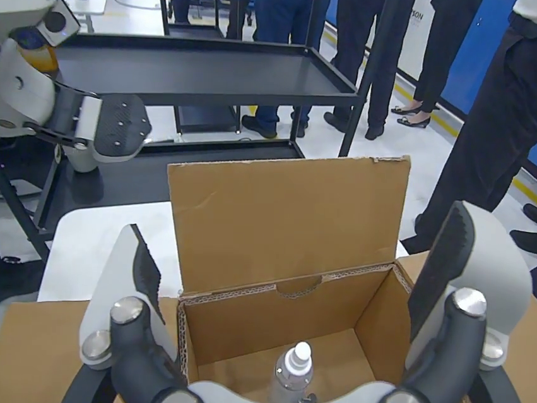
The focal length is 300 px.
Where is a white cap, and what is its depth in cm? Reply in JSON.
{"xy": [298, 359], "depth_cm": 24.9}
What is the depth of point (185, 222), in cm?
23.4
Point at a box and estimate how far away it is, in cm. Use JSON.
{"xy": [310, 266], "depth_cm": 29.4}
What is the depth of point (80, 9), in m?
1.162
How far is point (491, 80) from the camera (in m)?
0.835
